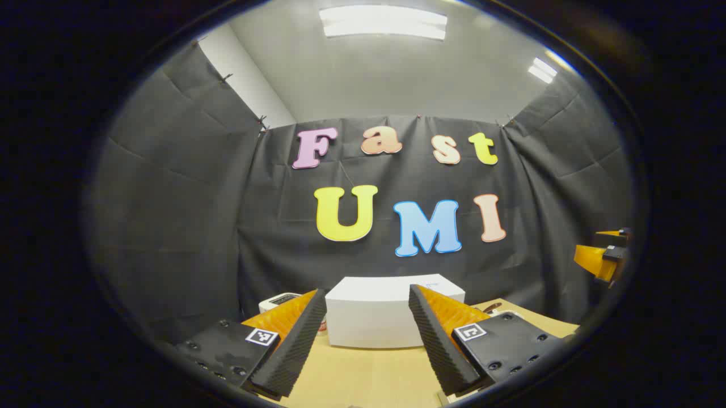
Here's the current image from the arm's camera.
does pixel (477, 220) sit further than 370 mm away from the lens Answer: yes
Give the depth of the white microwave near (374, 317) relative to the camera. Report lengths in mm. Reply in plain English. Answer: From where the picture was taken, the white microwave near (374, 317) is about 436 mm away.
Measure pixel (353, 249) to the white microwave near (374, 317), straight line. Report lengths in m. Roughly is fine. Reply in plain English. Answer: In the real scene, pixel (353, 249) and the white microwave near (374, 317) are separated by 0.47 m, point to point.
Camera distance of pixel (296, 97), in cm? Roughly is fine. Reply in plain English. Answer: Pixel (296, 97) is at a depth of 215 cm.
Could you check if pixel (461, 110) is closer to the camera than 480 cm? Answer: yes
